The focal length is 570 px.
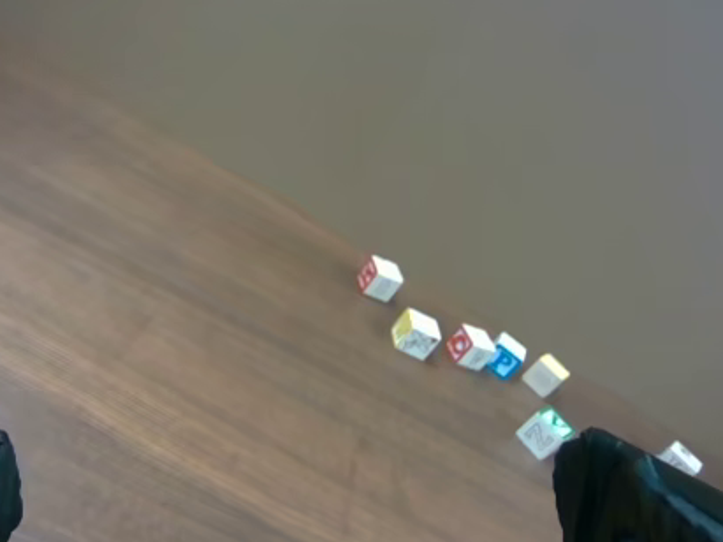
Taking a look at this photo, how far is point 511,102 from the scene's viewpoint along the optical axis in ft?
1.86

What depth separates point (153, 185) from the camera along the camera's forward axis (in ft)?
1.64

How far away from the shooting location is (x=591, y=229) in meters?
0.62

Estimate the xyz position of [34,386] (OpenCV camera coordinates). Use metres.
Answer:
(-0.170, 0.060, 0.281)

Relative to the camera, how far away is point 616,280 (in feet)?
2.12

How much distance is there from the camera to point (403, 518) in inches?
14.21

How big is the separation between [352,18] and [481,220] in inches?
9.65

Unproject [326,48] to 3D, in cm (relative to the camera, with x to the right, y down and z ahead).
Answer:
(-3.5, -21.8, 55.3)

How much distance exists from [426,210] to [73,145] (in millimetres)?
357

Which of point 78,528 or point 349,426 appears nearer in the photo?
point 78,528

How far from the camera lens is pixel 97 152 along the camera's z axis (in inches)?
19.40

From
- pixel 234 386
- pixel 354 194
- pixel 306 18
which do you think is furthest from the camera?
pixel 354 194

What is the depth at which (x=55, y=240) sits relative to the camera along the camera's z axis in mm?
373

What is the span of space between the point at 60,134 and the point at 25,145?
0.162 feet

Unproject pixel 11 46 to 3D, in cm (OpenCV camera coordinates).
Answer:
(-37.0, -23.8, 56.0)

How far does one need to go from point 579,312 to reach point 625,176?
0.16 m

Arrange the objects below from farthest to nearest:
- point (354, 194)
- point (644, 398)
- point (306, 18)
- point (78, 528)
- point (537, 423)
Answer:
point (644, 398)
point (354, 194)
point (306, 18)
point (537, 423)
point (78, 528)

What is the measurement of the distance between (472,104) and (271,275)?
10.29 inches

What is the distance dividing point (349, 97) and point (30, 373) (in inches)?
15.86

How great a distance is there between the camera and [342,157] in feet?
1.97

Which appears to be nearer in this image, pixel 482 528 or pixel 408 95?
pixel 482 528

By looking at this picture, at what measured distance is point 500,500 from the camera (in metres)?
0.43

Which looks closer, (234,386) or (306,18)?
(234,386)
